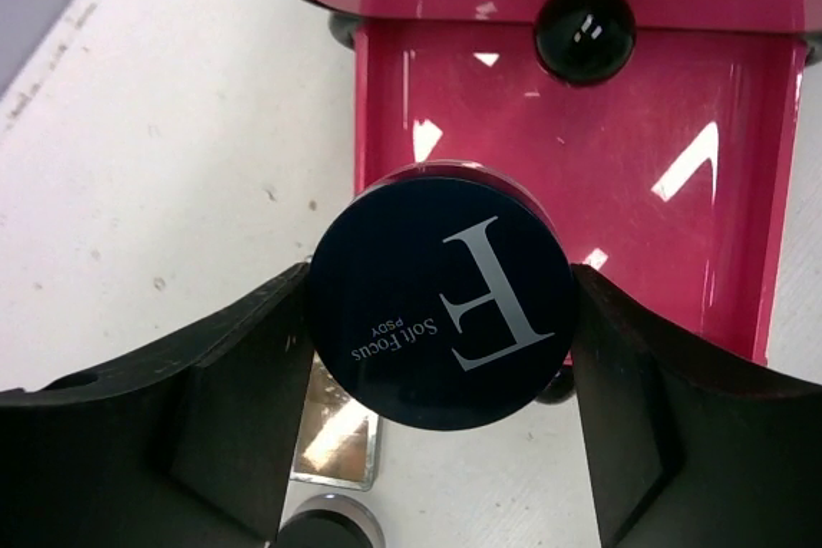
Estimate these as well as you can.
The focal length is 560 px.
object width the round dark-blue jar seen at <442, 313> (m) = 0.061
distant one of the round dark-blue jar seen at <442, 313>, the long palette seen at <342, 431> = long palette
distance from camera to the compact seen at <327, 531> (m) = 0.298
